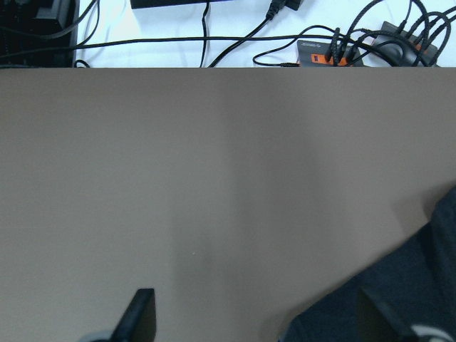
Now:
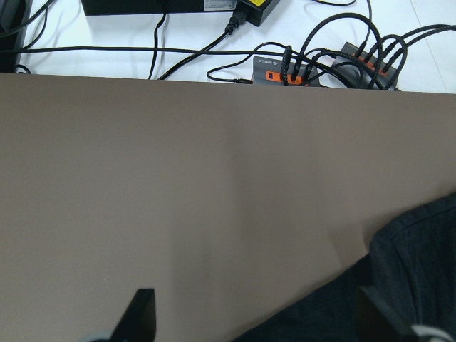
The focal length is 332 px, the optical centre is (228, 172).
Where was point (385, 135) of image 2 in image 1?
out of view
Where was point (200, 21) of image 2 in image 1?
[240, 8]
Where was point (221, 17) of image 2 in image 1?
[260, 3]
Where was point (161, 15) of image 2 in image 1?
[204, 4]
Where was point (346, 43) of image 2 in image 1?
[384, 22]
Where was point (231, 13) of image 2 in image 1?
out of view
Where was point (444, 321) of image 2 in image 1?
out of view
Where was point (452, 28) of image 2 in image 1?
out of view
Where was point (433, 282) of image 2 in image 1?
out of view
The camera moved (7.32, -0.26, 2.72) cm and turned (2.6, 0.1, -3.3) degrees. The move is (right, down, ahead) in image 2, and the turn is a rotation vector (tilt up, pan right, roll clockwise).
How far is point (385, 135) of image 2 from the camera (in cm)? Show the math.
Match in image 1: out of view, so can't triangulate
Depth by eye: about 38.2 cm
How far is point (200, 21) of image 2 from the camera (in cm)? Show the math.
Match in image 1: (240, 8)
Lens distortion: small
Corrected for the turn = (240, 8) rotated by (-2.6, -0.1, 3.3) degrees = (248, 27)
Parallax in x = 248 - 200 = 48 px
Pixels from centre = 248 - 228 = 20 px
Depth = (focal length * move right - pixels from centre * move ahead) / parallax = (332 * 7.32 - 20 * 2.72) / 48 = (2430.24 - 54.4) / 48 = 2375.84 / 48 = 49.5 cm
